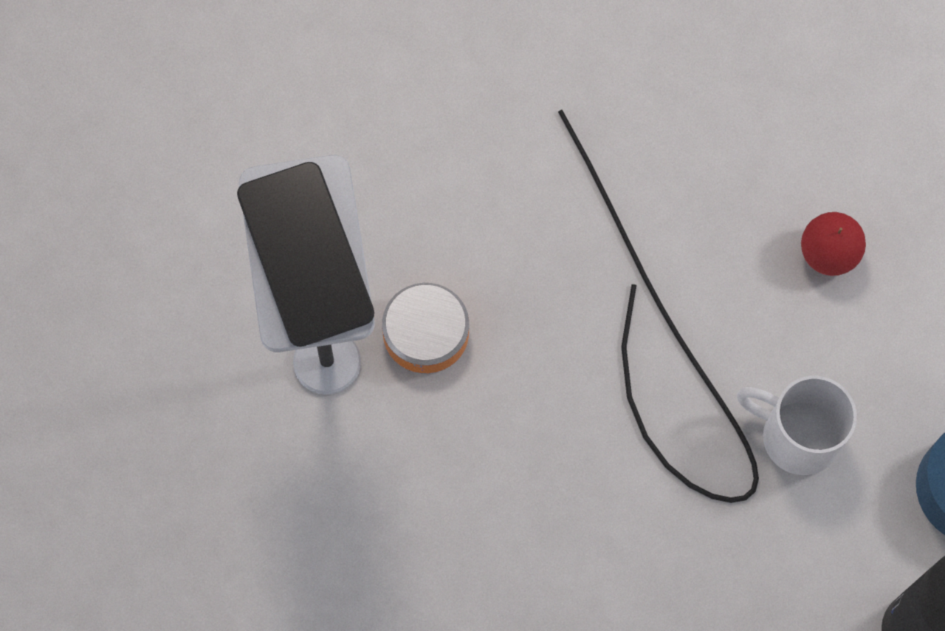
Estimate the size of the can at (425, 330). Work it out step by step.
Actual span ≈ 8.9 cm
Endpoints: (425, 283), (425, 373)
Apparent span = 373 - 283 = 90 px
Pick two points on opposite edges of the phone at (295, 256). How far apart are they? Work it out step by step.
Actual span ≈ 7.3 cm
Endpoints: (264, 268), (346, 238)
Apparent span = √((346 - 264)² + (268 - 238)²) = 87 px
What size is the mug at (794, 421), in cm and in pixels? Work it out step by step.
Actual span ≈ 9.3 cm
Endpoints: (763, 440), (847, 392)
Apparent span = √((847 - 763)² + (440 - 392)²) = 97 px
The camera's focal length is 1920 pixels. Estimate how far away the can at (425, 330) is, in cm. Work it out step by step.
Distance = focal length · actual span / apparent span = 1920 · 8.9 / 90 = 189.9 cm
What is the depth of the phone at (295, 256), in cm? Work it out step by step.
Distance = focal length · actual span / apparent span = 1920 · 7.3 / 87 = 161.1 cm
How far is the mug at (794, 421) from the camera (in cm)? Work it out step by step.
Distance = focal length · actual span / apparent span = 1920 · 9.3 / 97 = 184.1 cm
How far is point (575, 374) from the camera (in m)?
1.88
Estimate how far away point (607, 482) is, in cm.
184.7
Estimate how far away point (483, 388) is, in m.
1.88
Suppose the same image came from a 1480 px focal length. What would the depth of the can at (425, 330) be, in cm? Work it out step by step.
Distance = focal length · actual span / apparent span = 1480 · 8.9 / 90 = 146.4 cm
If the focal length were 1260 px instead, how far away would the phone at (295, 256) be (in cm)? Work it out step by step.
Distance = focal length · actual span / apparent span = 1260 · 7.3 / 87 = 105.7 cm
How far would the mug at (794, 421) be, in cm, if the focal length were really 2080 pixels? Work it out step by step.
Distance = focal length · actual span / apparent span = 2080 · 9.3 / 97 = 199.4 cm
